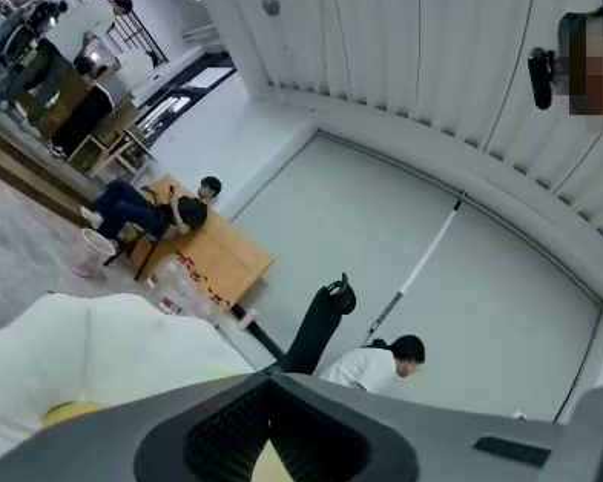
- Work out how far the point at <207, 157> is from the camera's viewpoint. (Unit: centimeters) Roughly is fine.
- 255 cm
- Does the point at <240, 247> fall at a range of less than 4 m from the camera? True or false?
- true
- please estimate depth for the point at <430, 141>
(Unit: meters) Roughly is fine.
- 1.92 m
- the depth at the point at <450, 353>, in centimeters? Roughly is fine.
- 141 cm
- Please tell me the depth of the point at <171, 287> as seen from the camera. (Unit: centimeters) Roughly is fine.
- 143 cm
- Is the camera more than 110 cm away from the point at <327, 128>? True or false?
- true
